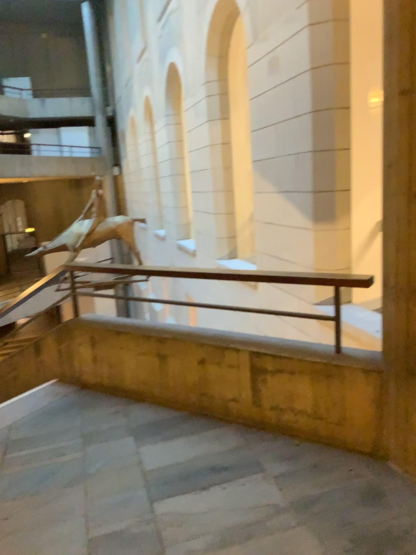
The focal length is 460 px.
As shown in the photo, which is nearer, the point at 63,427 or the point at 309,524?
the point at 309,524

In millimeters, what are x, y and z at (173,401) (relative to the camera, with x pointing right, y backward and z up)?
(-232, -3156, -890)

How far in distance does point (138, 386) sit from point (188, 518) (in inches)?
53.0

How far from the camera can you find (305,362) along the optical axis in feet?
8.52

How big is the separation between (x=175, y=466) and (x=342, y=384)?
3.29 ft

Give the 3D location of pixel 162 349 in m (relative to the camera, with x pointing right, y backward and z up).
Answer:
(-0.31, -3.16, -0.53)

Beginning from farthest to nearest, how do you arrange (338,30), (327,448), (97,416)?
(338,30), (97,416), (327,448)

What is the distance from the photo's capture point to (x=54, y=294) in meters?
4.00

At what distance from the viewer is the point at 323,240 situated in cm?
470

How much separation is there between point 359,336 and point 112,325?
2012 millimetres

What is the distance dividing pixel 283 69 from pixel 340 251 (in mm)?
1966

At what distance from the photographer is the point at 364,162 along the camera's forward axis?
15.6 ft

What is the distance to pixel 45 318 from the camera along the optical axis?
157 inches

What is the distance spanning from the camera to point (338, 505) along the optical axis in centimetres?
208

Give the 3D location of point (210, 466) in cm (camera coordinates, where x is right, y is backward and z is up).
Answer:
(2, -244, -104)

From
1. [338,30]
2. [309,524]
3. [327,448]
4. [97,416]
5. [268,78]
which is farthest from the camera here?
[268,78]

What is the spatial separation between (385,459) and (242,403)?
0.86 meters

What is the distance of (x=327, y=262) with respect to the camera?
4.74m

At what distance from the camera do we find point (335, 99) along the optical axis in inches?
174

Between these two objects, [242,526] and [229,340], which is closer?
[242,526]

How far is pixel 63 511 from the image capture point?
218 centimetres

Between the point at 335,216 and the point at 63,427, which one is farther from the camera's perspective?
the point at 335,216

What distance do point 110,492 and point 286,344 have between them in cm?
123
